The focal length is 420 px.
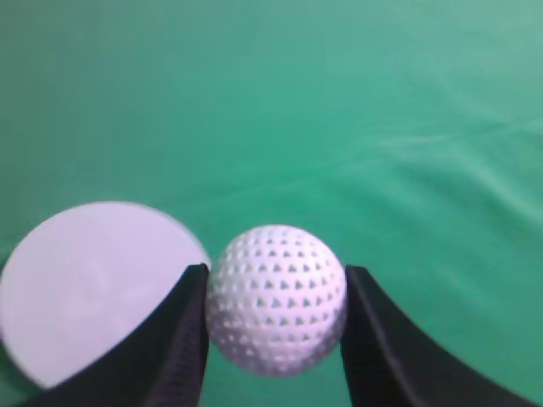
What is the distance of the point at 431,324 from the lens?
0.266 meters

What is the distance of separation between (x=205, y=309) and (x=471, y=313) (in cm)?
22.6

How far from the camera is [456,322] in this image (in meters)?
0.266

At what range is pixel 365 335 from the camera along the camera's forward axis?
8.9cm

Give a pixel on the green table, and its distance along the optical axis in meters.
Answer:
[339, 127], 0.268 meters

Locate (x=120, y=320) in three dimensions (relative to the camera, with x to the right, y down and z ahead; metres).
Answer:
(-0.089, 0.078, 0.248)

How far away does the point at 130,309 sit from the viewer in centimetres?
24.9

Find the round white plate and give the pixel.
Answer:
(80,288)

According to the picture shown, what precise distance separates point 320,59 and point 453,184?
0.387ft

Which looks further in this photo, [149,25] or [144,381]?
[149,25]

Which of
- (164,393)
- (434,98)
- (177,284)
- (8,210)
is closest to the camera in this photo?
(164,393)

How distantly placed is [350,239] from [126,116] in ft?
0.524

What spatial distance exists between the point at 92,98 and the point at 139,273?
0.111m

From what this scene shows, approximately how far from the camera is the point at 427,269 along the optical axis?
26.7 centimetres

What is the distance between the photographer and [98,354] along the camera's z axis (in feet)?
0.807

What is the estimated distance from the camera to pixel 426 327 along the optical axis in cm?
26.5

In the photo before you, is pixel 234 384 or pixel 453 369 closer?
pixel 453 369

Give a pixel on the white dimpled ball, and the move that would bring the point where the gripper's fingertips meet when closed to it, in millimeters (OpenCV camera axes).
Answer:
(276, 299), offset (-1, -5, -20)

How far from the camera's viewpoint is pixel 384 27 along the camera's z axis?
274 millimetres

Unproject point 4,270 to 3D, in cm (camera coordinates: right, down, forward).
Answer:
(-15.0, 4.6, 23.8)
